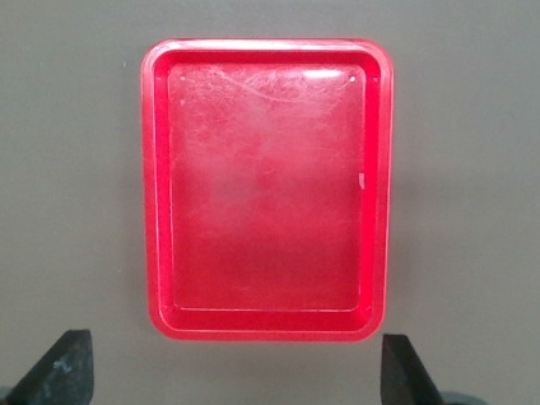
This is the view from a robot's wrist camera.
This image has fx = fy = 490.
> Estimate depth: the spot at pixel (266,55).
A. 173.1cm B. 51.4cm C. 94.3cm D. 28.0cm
B
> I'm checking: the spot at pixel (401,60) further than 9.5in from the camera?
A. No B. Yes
B
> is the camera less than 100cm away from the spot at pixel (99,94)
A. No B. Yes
B
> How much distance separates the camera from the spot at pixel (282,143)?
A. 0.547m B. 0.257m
A
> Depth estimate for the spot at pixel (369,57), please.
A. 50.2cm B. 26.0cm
A
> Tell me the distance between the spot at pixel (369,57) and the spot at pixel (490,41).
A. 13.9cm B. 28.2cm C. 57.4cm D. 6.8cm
A
